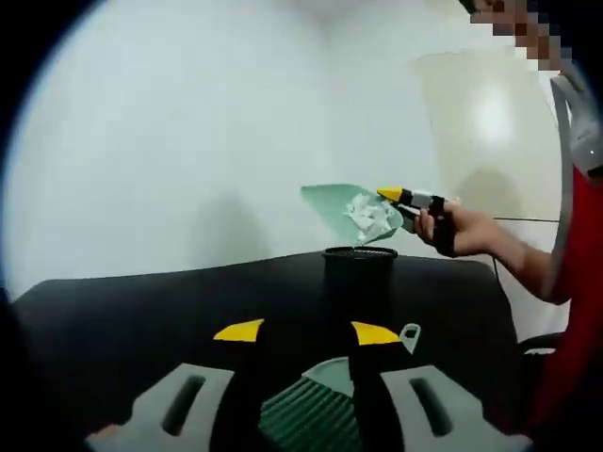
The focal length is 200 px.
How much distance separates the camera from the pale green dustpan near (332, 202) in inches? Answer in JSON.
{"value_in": 12.3}

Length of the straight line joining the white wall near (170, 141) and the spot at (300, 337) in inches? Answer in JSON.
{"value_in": 24.1}

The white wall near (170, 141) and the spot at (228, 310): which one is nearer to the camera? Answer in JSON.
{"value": "spot at (228, 310)"}

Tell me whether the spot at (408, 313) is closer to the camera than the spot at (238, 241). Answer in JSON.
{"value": true}

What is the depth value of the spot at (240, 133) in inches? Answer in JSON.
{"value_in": 24.2}

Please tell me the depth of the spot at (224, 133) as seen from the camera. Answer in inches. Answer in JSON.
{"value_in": 22.5}

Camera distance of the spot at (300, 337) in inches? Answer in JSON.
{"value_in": 8.2}

